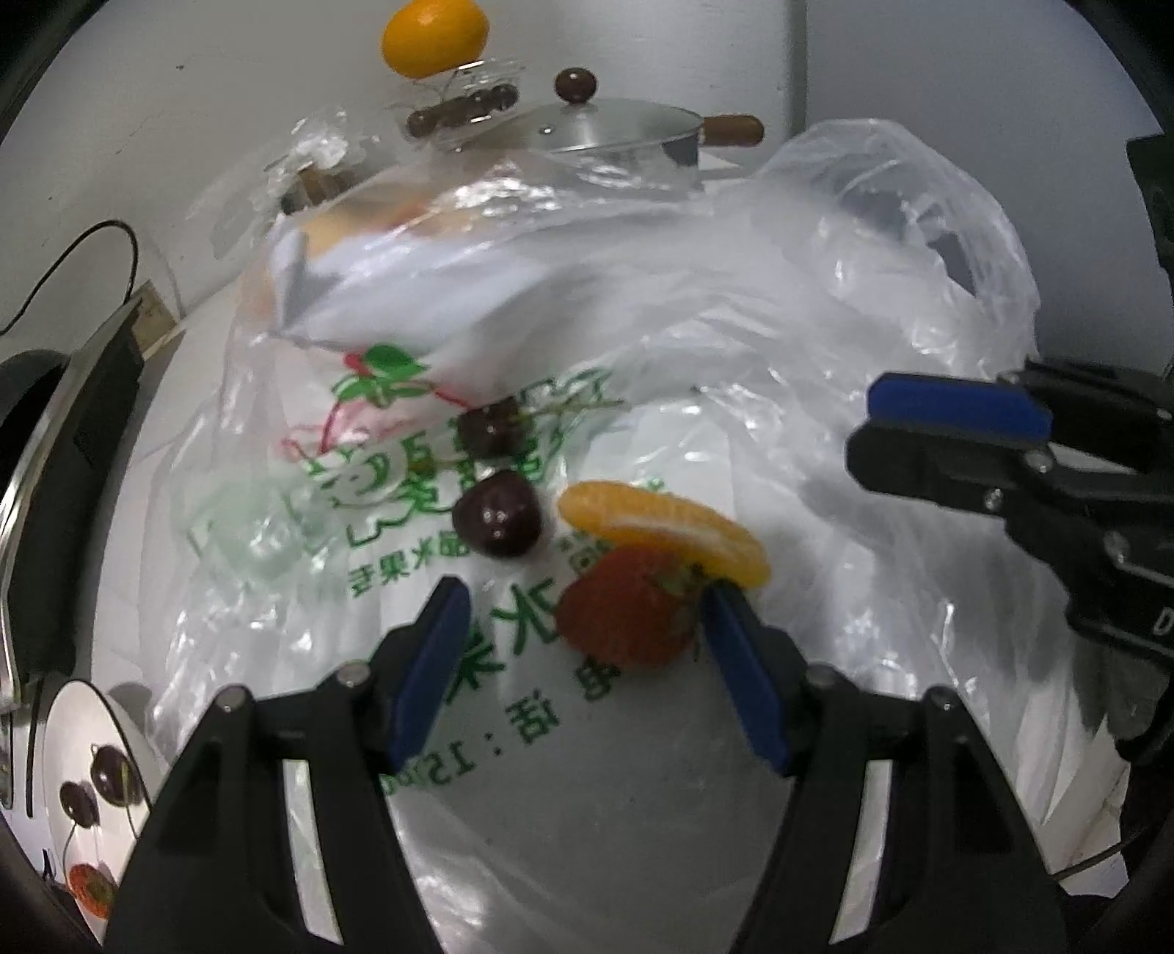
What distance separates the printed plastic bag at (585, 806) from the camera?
~9.6cm
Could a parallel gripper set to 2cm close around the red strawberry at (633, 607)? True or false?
False
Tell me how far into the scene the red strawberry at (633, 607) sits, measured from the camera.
~10.1cm
